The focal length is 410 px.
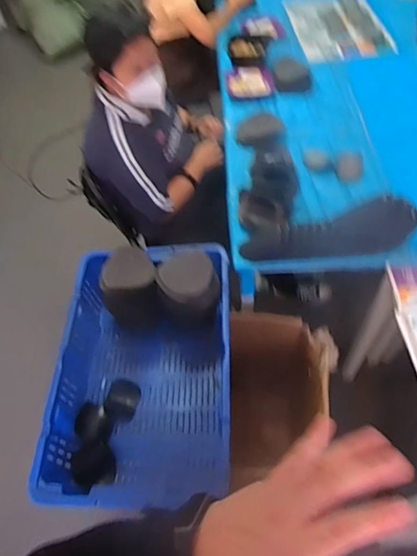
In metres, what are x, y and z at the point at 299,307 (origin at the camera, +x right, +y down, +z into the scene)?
(0.436, 0.141, 1.972)

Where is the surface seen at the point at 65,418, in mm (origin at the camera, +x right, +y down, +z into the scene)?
(-371, 365, 1065)

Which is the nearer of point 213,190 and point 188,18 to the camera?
point 213,190

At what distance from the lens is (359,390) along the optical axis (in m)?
1.696

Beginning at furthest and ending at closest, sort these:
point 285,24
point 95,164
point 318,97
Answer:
point 285,24
point 318,97
point 95,164

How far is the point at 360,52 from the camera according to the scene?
1.826 meters

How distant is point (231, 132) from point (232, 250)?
572 mm

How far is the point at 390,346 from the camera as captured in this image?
1626 millimetres

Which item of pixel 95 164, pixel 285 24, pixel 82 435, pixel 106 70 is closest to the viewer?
pixel 82 435

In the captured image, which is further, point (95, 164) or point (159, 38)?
point (159, 38)

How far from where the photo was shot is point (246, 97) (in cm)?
168.8

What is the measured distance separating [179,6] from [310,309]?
1615mm

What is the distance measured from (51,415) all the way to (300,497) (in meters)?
0.833

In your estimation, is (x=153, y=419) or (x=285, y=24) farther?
(x=285, y=24)

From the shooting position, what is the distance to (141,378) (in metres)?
1.196

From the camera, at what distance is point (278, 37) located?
6.200ft

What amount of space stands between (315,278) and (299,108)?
0.798 m

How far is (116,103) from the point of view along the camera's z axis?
1309 millimetres

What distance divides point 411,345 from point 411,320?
6.2cm

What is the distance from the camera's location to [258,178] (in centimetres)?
137.5

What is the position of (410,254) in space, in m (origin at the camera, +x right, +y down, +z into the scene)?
(0.573, -0.066, 1.161)

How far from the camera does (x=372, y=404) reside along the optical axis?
65.09 inches

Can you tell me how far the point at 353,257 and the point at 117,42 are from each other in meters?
0.907
